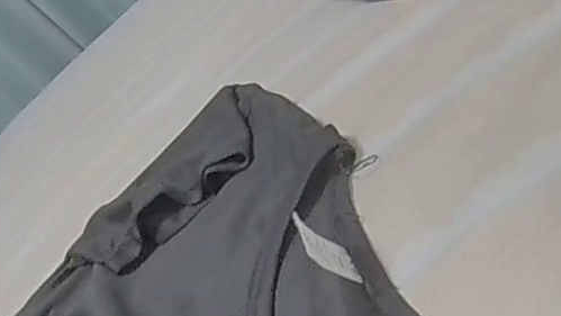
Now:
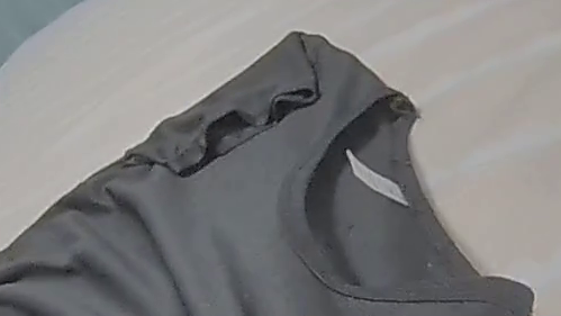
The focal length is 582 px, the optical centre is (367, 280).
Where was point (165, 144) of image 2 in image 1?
[100, 240]
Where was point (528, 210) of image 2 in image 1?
out of view
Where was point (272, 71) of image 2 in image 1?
[202, 136]
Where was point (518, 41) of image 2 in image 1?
[498, 36]
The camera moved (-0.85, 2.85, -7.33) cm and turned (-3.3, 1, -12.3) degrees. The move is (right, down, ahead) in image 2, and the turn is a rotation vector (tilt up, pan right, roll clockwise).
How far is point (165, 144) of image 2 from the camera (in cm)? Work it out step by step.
Same point in image 1: (100, 240)
Lens distortion: too large to triangulate
Depth ~ 39.2 cm
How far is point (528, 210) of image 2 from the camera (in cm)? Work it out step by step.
Same point in image 1: out of view, so can't triangulate
Depth ~ 24.5 cm
